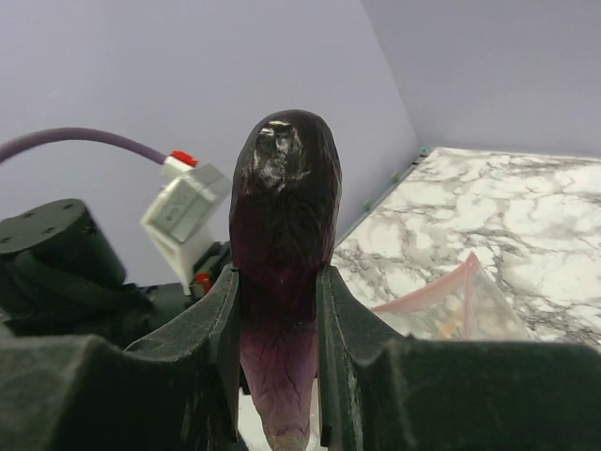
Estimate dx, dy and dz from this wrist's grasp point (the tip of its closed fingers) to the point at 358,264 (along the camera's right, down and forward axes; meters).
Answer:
(0.112, 0.050, 0.562)

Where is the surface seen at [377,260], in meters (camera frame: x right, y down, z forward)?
(0.140, 0.061, 0.691)

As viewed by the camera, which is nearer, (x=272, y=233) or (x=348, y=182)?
(x=272, y=233)

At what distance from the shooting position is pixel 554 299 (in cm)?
47.6

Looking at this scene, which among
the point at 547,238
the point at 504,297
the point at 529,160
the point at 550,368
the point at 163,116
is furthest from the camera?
the point at 529,160

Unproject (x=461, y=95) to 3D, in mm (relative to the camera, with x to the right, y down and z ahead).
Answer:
(314, -264, 725)

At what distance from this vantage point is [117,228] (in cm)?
59.6

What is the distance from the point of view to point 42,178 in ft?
1.721

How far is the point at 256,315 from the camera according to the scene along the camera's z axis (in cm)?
13.5

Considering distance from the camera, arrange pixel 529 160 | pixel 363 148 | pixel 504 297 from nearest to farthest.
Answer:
pixel 504 297 < pixel 529 160 < pixel 363 148

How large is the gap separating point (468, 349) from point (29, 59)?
0.632m

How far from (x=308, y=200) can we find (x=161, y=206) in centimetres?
11.6

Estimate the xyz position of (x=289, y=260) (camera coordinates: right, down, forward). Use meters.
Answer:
(-0.005, 0.011, 0.130)

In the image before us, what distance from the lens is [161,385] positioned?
47mm

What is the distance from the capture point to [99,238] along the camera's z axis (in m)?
0.231

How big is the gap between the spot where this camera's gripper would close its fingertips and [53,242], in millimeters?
150

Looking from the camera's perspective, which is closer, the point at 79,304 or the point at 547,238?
the point at 79,304

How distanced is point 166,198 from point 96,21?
46.3 cm

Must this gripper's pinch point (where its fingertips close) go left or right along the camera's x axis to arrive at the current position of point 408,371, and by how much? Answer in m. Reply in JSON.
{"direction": "right", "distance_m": 0.016}

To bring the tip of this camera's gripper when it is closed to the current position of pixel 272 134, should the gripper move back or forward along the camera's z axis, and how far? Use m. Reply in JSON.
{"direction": "back", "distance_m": 0.021}

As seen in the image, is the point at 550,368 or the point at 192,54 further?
the point at 192,54

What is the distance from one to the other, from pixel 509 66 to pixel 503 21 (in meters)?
0.076

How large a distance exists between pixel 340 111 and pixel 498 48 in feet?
0.990

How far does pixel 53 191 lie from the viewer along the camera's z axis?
0.535m

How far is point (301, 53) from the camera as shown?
2.273 feet

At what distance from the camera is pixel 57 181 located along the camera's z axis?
0.536 m

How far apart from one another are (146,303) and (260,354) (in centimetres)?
14.1
